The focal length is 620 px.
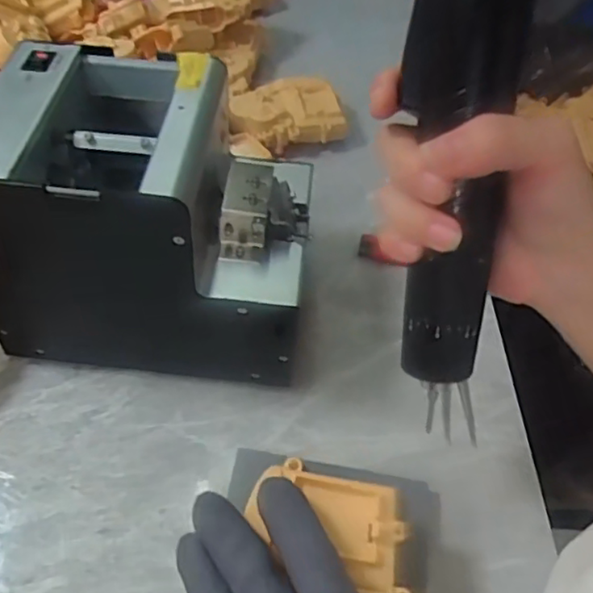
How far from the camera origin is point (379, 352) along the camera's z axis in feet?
1.348

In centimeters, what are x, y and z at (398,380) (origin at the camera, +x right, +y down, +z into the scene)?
(6.4, 5.4, 39.8)

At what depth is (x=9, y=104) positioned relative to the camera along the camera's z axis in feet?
1.035

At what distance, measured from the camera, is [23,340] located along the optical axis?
1.204 feet

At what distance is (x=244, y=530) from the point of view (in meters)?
0.248

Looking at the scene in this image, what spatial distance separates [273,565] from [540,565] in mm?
168

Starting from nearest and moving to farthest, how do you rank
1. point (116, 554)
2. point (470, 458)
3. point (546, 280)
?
1. point (546, 280)
2. point (116, 554)
3. point (470, 458)

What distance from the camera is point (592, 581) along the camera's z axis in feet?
0.840

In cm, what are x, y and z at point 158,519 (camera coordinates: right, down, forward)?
(-7.5, 12.2, 32.4)

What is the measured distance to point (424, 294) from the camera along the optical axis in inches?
10.95

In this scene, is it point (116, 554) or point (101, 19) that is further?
point (101, 19)

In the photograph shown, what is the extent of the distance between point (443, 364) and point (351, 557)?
9.5 centimetres

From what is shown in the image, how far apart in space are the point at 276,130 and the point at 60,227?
0.266 metres

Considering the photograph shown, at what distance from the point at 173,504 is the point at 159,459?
0.030 meters

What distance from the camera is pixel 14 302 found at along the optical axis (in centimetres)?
34.5

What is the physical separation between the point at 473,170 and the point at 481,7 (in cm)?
5.6

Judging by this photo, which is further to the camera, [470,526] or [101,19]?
[101,19]

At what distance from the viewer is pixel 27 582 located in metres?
0.297

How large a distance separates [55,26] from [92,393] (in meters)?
0.342

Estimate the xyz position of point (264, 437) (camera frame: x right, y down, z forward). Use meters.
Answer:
(-0.019, 0.085, 0.364)

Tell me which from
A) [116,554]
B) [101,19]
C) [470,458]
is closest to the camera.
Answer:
[116,554]

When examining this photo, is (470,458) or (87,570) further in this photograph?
(470,458)

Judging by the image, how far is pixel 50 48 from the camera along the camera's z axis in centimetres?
35.0
